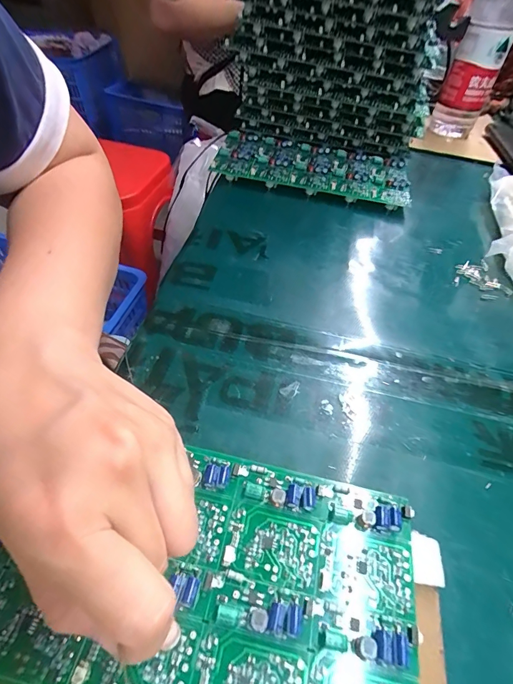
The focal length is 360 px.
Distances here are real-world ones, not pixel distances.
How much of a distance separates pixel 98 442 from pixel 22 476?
2.2cm

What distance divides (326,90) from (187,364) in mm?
377

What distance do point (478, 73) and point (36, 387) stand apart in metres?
0.640

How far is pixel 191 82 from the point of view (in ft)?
3.418

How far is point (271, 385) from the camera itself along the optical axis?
246 mm

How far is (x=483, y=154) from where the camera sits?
20.90 inches

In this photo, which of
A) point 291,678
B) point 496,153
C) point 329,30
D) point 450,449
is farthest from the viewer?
point 496,153

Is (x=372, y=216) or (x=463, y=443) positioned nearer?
(x=463, y=443)

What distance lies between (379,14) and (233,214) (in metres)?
0.248

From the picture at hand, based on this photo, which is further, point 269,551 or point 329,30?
point 329,30

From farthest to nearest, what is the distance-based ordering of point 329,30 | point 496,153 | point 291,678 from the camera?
1. point 496,153
2. point 329,30
3. point 291,678

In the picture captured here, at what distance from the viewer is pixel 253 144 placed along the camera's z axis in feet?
1.442

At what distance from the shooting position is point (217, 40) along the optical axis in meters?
0.894

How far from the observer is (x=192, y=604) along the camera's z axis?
157 mm

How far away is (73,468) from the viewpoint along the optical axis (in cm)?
10.9

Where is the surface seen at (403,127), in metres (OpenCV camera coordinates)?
(0.176, -0.258, 0.434)

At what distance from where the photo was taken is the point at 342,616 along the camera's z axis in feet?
0.520

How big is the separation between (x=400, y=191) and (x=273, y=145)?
0.534ft

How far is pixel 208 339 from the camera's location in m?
0.266

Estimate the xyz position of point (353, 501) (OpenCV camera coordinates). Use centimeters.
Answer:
(5.1, 8.3, 18.9)

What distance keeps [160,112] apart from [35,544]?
174.4cm

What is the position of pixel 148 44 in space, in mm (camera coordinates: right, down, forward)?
(-379, -1047, 1275)

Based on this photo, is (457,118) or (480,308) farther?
(457,118)
